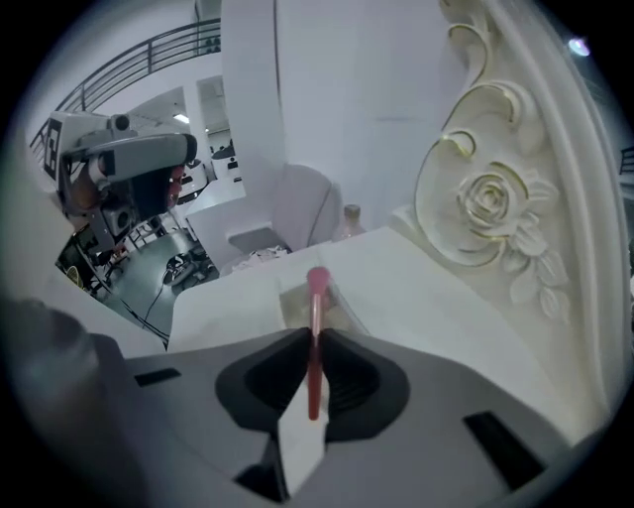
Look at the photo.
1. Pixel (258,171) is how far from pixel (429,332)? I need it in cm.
~82.4 cm
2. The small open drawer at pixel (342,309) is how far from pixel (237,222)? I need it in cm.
~80.3 cm
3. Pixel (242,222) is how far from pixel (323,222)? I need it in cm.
~55.5 cm
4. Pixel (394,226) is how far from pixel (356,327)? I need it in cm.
~16.3 cm
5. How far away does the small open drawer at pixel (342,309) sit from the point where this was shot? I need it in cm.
It's 13.4 cm away.
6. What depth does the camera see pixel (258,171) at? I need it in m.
Around 0.646 m.
